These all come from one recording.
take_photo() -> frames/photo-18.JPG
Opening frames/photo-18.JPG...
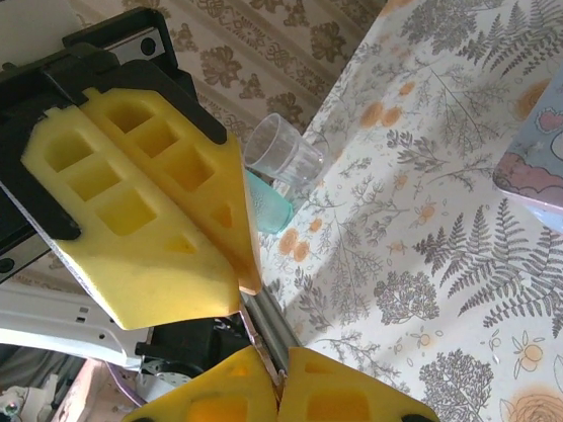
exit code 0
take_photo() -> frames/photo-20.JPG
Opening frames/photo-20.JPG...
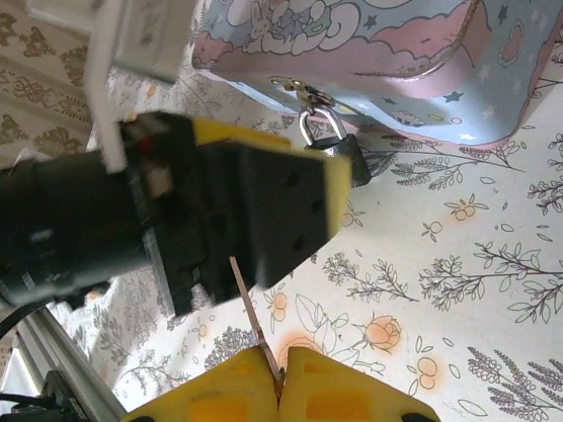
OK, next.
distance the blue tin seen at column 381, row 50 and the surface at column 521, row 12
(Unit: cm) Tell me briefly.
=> About 5.3 centimeters.
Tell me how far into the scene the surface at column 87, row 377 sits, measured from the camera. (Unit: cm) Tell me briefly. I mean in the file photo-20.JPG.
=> Approximately 40.8 centimeters.
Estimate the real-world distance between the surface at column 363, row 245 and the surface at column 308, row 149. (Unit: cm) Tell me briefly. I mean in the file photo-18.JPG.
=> roughly 19.0 centimeters
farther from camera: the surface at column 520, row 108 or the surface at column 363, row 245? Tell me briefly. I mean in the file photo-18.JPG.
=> The surface at column 363, row 245 sits farther back.
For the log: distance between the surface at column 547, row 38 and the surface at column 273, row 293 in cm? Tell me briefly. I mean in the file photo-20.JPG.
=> 19.1 centimeters
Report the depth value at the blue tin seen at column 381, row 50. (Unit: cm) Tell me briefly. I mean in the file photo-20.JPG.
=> The blue tin seen at column 381, row 50 sits about 14.4 centimeters away.
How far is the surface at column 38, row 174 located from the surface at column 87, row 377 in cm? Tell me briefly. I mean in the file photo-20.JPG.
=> 34.7 centimeters or so.
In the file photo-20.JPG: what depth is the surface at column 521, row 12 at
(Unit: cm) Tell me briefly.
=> Approximately 14.5 centimeters.
